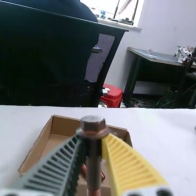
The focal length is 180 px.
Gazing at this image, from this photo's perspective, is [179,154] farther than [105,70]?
No

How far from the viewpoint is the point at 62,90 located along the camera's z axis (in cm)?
78.0

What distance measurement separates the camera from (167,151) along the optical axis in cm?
44.2

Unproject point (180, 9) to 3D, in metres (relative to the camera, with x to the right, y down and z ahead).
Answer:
(0.919, -0.987, 2.060)

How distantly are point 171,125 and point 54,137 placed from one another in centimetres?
38.2

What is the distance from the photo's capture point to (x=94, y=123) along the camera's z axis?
0.369 ft

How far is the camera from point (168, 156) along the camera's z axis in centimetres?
42.3

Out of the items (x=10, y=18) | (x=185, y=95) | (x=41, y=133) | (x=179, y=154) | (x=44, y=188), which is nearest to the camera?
(x=44, y=188)

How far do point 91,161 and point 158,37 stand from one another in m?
2.25

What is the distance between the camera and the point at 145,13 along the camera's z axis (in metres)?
2.00

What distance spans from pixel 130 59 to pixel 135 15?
469 millimetres

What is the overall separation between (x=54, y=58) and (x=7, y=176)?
50.0cm

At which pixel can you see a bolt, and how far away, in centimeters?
[92,128], 11.3 centimeters

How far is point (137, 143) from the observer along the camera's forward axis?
0.44 metres

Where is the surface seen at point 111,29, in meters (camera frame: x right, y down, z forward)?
(0.051, -0.263, 0.710)

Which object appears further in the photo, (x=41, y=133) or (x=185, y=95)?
(x=185, y=95)

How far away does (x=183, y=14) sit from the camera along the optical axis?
2.09m

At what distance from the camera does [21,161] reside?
12.40 inches
